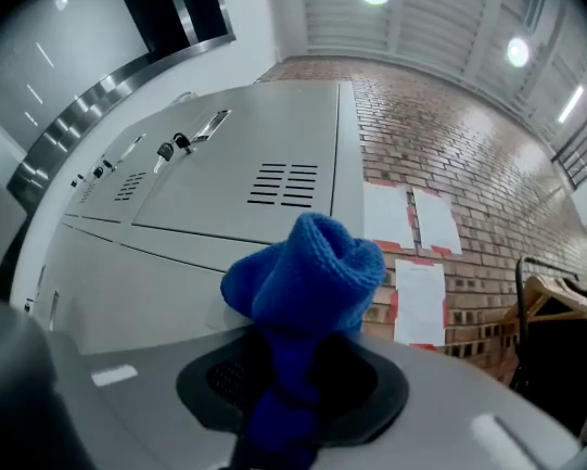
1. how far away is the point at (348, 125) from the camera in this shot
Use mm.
214 mm.
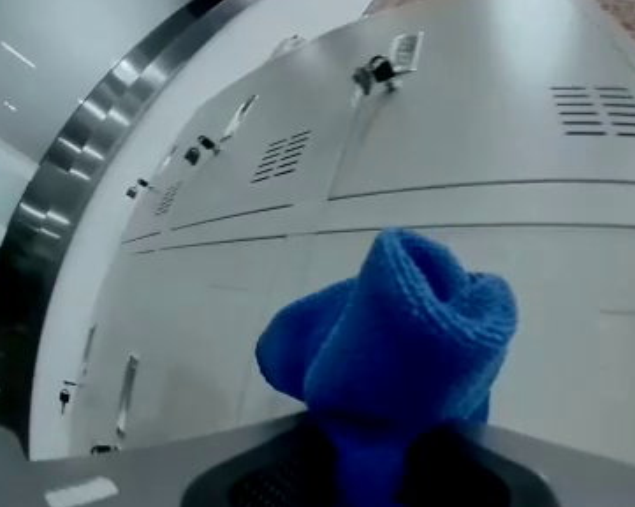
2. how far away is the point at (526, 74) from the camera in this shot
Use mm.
158 mm.
